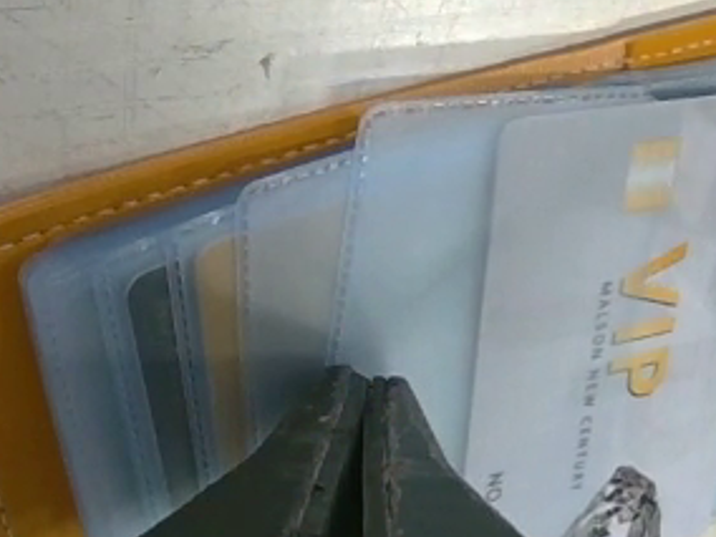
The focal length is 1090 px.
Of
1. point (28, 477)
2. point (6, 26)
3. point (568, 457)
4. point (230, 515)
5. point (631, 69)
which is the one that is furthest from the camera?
point (568, 457)

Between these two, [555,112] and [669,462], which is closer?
[555,112]

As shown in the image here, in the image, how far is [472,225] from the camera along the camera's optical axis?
152mm

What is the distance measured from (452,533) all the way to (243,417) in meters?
0.065

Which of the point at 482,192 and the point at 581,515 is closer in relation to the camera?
the point at 482,192

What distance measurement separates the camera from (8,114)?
120 mm

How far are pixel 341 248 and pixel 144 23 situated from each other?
39mm

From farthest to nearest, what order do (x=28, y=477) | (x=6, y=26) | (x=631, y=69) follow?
(x=631, y=69) → (x=28, y=477) → (x=6, y=26)

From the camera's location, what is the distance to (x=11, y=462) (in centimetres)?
13.7

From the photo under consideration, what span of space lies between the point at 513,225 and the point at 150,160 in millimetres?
53

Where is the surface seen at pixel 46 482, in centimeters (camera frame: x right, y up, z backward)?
(-4.0, -2.7, -14.1)

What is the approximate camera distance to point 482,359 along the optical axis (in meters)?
0.163

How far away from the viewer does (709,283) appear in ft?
0.586

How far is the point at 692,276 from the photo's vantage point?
17.6 centimetres

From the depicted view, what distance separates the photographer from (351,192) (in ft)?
0.466

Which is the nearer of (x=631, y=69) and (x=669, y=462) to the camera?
(x=631, y=69)

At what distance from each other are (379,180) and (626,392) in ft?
0.212

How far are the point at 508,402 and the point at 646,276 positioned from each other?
3.0 centimetres

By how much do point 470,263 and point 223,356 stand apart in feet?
0.124

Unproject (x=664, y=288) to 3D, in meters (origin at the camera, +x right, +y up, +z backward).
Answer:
(0.050, -0.003, -0.174)

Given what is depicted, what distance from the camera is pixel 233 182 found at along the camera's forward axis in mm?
136

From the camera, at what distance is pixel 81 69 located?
122mm

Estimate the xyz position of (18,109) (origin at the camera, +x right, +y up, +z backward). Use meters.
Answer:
(-0.037, 0.017, -0.121)
